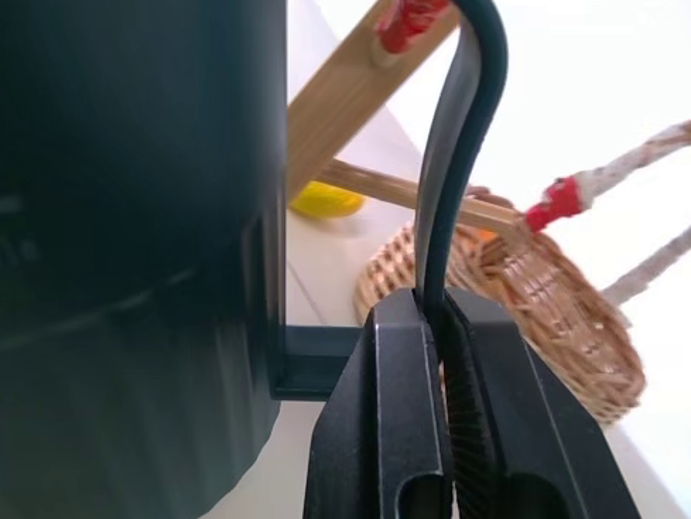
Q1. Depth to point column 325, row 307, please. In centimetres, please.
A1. Around 35.2 centimetres

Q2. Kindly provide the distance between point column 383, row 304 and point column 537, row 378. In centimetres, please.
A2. Around 2.5 centimetres

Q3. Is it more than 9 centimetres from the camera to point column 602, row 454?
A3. No

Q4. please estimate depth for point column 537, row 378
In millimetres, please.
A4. Around 69 millimetres

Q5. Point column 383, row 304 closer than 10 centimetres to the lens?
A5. Yes

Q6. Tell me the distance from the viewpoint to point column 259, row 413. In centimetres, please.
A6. Around 11.1 centimetres

